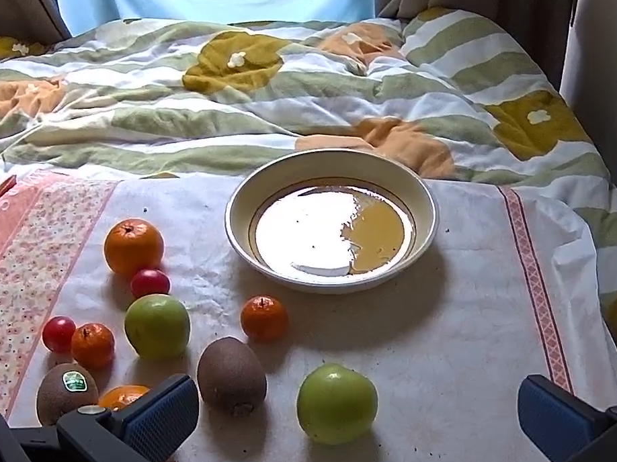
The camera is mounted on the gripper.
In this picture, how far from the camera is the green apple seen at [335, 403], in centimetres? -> 30.7
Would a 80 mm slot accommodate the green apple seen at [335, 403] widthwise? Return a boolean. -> true
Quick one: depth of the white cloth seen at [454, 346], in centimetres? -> 39.1
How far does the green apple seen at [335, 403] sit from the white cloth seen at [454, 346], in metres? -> 0.127
